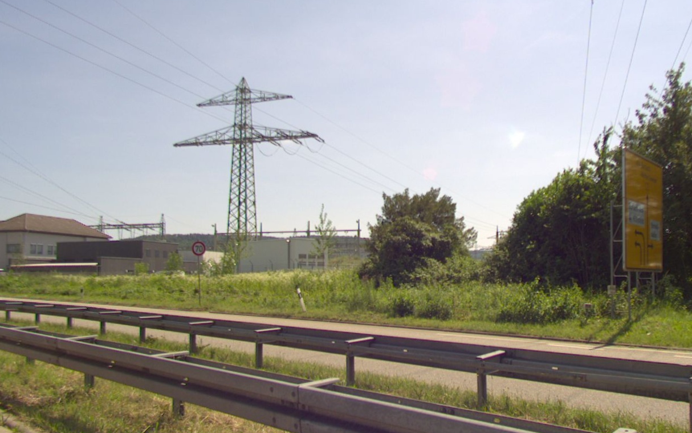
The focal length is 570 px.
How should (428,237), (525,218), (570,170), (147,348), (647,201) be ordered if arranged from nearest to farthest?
(147,348) < (647,201) < (570,170) < (525,218) < (428,237)

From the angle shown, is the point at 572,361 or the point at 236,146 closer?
the point at 572,361

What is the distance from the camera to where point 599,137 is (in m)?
23.0

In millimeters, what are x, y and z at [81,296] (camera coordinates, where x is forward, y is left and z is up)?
(39555, 17671, -5298)

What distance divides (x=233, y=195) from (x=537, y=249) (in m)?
47.2

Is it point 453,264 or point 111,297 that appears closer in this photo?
point 453,264

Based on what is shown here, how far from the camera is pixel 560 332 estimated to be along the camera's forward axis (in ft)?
50.5

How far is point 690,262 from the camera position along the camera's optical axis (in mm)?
23847

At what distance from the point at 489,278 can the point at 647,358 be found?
15.3 meters

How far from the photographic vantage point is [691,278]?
24.3 metres

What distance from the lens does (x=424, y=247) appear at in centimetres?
3013

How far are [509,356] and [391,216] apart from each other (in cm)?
2489

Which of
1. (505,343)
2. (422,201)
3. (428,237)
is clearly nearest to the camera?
(505,343)

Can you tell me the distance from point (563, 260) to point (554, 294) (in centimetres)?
580

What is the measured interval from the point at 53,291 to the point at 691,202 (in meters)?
44.6

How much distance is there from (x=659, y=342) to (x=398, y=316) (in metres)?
9.12

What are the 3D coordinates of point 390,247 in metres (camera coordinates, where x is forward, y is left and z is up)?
(30.63, -2.45, -1.64)

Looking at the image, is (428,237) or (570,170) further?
(428,237)

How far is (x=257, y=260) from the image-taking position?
4706 cm

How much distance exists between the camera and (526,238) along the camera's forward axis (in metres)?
26.6

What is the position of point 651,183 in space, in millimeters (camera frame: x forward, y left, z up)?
(17111, -9510, 1017)

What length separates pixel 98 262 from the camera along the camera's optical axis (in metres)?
80.7

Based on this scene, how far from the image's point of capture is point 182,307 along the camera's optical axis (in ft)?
98.7
